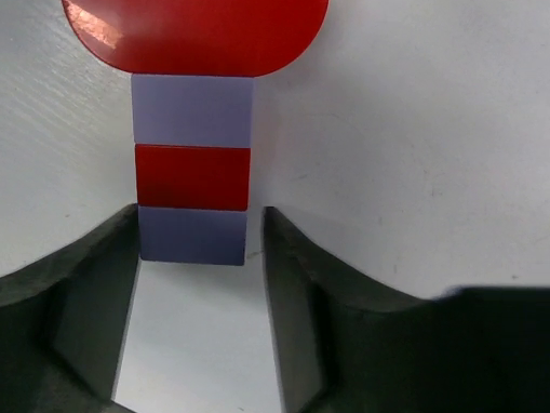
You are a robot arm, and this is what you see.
How wide is the lilac brick seen at <179, 110> where the fingers would close on it?
(A) 37 mm
(B) 19 mm
(C) 70 mm
B
What's the biggest dimension of the lilac brick seen at <179, 110>?
(A) 31 mm
(B) 44 mm
A
the depth at the lilac brick seen at <179, 110>?
(A) 111 mm
(B) 79 mm
A
